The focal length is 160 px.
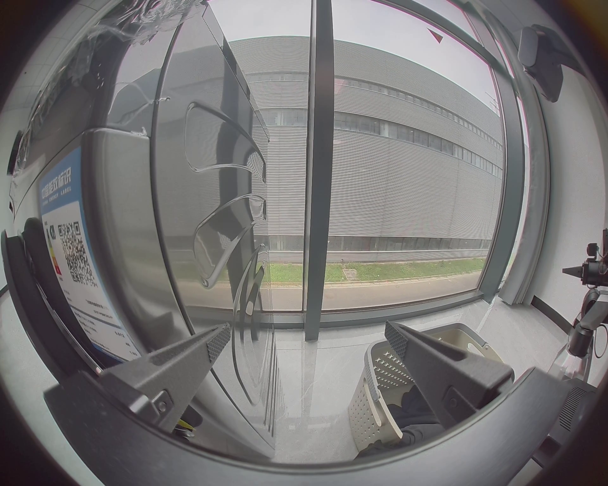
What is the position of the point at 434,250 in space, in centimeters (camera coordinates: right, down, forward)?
(77.2, 4.2, 80.8)

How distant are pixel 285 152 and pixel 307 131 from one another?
0.122 m

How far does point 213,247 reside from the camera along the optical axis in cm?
12.2

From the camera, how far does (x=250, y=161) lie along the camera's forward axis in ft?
0.747

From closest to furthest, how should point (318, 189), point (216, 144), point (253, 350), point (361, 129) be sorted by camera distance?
point (216, 144), point (253, 350), point (318, 189), point (361, 129)

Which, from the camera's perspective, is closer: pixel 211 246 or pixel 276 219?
pixel 211 246

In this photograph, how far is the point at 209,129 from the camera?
3.85 inches

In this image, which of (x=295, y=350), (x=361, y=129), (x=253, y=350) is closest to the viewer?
(x=253, y=350)

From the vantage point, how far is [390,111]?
1.826 feet

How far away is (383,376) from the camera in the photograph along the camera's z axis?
40.6 cm

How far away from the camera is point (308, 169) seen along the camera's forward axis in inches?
22.05

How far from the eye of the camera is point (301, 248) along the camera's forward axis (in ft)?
2.389

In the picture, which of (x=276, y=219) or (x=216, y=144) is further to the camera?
(x=276, y=219)

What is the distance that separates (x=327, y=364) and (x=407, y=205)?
82.5 cm

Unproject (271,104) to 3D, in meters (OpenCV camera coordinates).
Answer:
(-0.130, -0.566, 0.537)

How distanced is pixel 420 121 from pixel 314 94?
1.819 feet

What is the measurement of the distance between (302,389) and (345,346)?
0.294 m

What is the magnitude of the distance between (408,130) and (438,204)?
0.417 meters

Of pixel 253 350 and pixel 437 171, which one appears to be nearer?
pixel 253 350

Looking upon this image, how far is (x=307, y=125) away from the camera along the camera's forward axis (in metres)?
0.559

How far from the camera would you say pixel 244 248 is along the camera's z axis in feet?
0.694

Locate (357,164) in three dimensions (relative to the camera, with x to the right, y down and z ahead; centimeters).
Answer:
(23.2, -33.9, 64.3)

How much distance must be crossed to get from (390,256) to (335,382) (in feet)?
2.123
